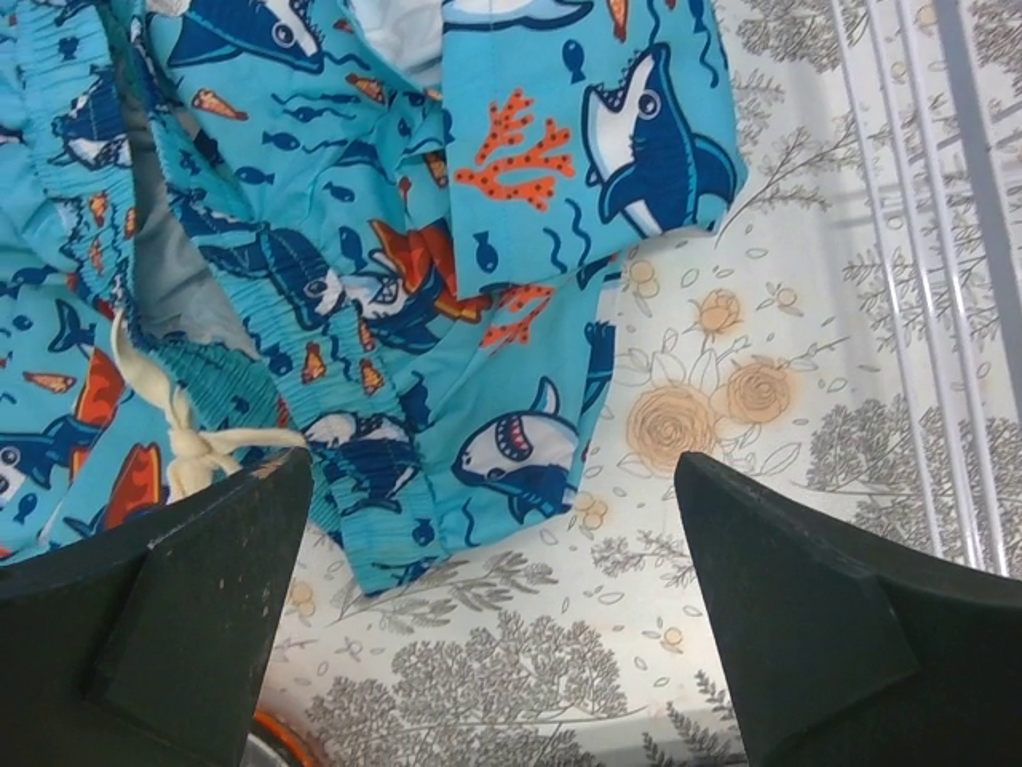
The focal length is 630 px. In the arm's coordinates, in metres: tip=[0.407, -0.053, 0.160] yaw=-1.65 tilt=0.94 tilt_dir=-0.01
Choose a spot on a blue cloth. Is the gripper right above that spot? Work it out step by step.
Blue cloth: pixel (401, 240)
Going straight down, the gripper lands at: (521, 450)
Error right in the picture: about -0.049 m
Error up in the picture: about 0.086 m
Picture right, in the arm's axes = (cos(yaw), sin(yaw)) = (cos(-1.65), sin(-1.65)) = (-0.079, -0.997)
Picture up, in the arm's axes = (-sin(yaw), cos(yaw)) = (0.997, -0.079)
Move = error right * picture right + error up * picture up = -0.049 * (-0.079, -0.997) + 0.086 * (0.997, -0.079) = (0.090, 0.042) m
Goal = tip + move = (0.407, -0.053) + (0.090, 0.042) = (0.497, -0.011) m
Distance to move = sqrt(0.090^2 + 0.042^2) = 0.099 m
Lined up (within 0.02 m)? 0.099 >= 0.02, so no
